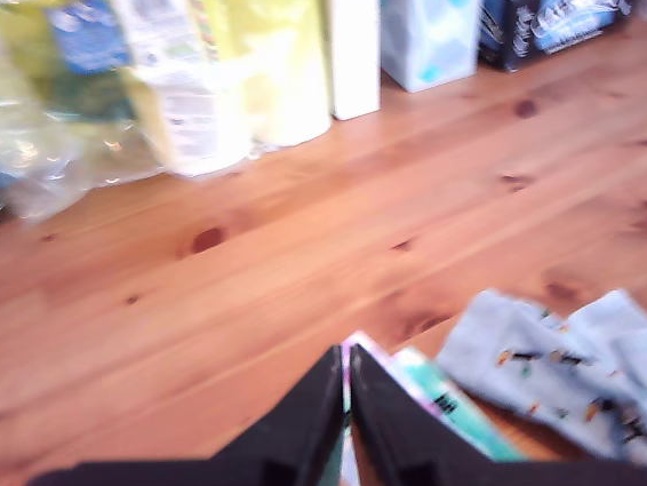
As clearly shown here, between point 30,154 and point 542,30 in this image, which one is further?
point 542,30

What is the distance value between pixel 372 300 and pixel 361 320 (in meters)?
0.023

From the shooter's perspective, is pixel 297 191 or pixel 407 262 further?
pixel 297 191

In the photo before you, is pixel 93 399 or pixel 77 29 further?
pixel 77 29

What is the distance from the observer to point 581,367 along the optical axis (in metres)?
0.334

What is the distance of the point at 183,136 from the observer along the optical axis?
1.749 ft

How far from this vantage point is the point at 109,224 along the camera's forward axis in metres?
0.529

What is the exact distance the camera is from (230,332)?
0.421m

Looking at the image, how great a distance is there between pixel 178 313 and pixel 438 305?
0.713 ft

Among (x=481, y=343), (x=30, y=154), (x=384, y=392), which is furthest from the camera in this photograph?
(x=30, y=154)

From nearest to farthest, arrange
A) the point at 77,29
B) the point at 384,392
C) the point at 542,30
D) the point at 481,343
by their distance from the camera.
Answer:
1. the point at 384,392
2. the point at 481,343
3. the point at 77,29
4. the point at 542,30

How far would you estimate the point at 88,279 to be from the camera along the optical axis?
0.475m

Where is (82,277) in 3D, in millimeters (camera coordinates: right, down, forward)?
(-220, 32, 478)

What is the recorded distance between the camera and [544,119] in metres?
0.597

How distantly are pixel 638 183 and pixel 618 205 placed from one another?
4.2cm

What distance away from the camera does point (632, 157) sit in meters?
0.536

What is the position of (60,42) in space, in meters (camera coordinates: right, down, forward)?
(-0.225, -0.171, 0.448)

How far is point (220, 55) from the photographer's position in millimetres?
488

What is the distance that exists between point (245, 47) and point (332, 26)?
104mm

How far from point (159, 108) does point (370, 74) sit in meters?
0.247

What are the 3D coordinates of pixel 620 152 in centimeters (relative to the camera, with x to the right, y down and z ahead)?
(31.1, -9.5, 54.2)

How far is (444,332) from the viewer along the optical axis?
15.80 inches

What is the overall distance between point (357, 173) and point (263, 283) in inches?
6.89
